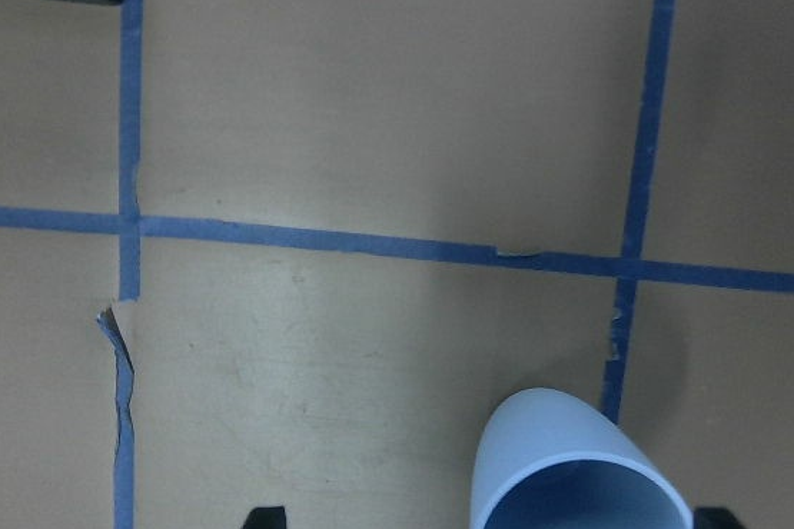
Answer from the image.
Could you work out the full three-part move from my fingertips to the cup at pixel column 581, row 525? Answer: right: 54 millimeters, down: 67 millimeters, forward: 135 millimeters
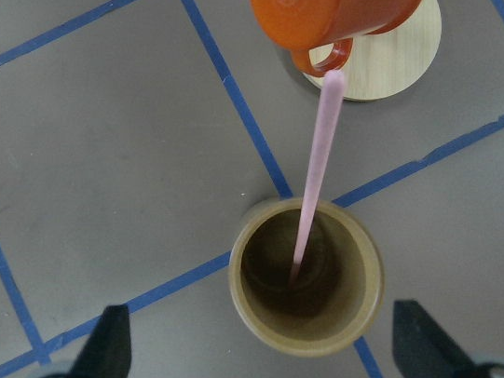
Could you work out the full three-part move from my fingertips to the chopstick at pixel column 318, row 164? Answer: right: 28 millimeters, up: 50 millimeters, forward: 36 millimeters
